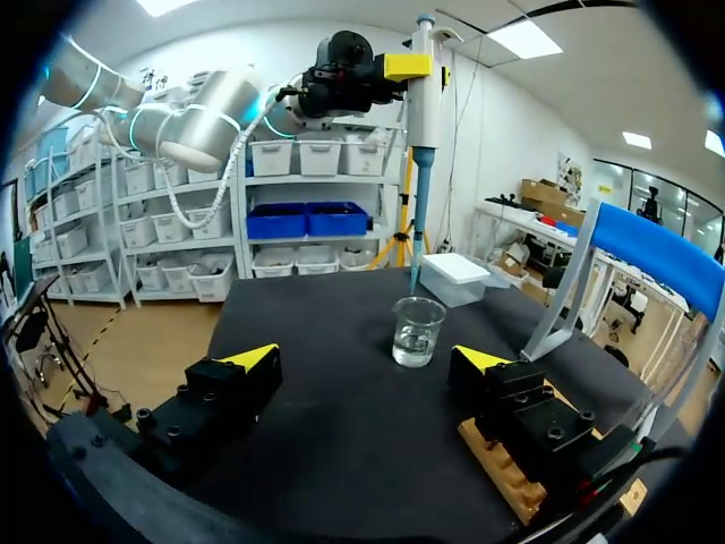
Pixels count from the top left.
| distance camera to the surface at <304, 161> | 139 centimetres |
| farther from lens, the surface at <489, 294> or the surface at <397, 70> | the surface at <489, 294> |
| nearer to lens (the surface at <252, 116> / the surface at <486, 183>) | the surface at <252, 116> |
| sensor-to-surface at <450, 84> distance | 195 centimetres |
